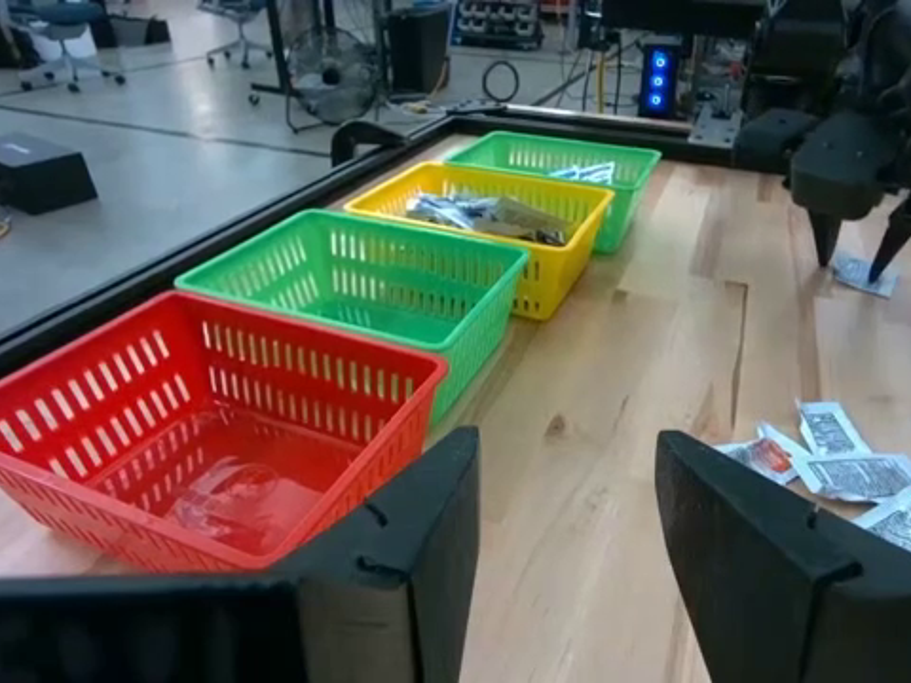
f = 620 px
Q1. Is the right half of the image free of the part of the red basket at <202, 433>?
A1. yes

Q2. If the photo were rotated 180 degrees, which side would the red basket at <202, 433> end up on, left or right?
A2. right

